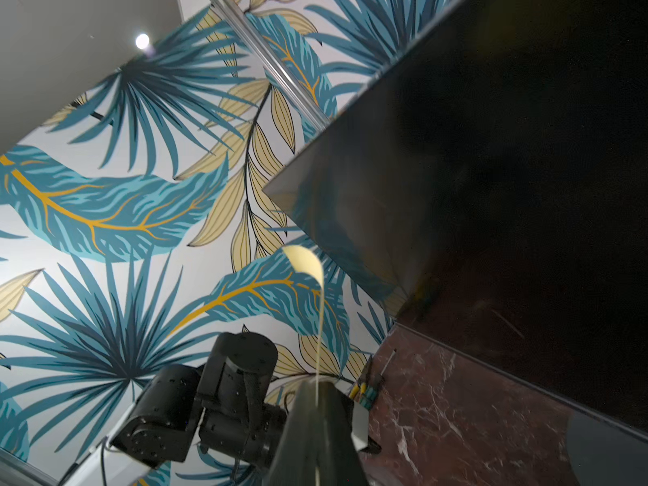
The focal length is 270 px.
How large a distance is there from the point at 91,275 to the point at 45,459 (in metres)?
0.374

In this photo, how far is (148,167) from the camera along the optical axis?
625 millimetres

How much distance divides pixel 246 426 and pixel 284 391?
51.3 cm

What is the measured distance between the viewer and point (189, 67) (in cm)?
65.7

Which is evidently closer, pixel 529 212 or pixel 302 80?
pixel 529 212

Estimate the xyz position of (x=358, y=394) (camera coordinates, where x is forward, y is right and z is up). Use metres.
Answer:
(0.716, 0.088, -0.366)

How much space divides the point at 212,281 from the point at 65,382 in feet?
1.169

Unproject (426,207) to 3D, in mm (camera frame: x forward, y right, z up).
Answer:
(193, 71, 23)

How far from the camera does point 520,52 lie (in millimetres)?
92

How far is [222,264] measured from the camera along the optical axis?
0.693m

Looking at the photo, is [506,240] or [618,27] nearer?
[618,27]

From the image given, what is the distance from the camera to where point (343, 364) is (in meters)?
0.830

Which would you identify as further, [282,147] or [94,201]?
[282,147]

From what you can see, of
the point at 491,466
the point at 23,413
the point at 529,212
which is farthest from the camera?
the point at 23,413

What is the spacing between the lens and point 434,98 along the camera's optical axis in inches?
4.92

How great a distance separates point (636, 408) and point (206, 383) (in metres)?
0.364

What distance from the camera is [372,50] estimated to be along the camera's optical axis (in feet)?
1.749

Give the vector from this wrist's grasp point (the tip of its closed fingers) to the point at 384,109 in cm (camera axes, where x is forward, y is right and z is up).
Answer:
(5.2, 3.6, 11.7)

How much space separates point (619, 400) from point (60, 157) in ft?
2.991

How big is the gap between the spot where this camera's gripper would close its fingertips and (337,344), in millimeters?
764

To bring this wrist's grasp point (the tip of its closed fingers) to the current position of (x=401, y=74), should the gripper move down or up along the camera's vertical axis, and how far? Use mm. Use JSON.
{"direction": "up", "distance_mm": 122}

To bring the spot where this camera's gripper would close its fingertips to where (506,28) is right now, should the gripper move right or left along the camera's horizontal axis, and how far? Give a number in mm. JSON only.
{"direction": "right", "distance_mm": 62}

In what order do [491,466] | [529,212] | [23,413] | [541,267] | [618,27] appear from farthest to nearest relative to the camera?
[23,413]
[491,466]
[541,267]
[529,212]
[618,27]

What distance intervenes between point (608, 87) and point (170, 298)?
746 millimetres

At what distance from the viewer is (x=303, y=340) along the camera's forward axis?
2.561 ft

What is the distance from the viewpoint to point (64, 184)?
0.565 m

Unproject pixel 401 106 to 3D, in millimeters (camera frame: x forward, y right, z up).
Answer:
(140, 39, 65)
